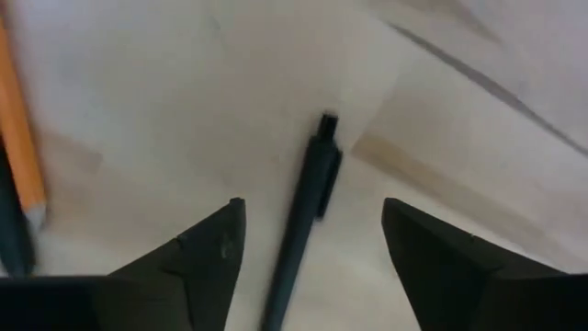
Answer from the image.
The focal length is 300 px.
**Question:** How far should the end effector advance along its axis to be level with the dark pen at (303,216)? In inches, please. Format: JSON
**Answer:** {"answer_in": 0.4}

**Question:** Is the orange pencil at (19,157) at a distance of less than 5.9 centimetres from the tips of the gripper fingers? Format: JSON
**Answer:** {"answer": false}

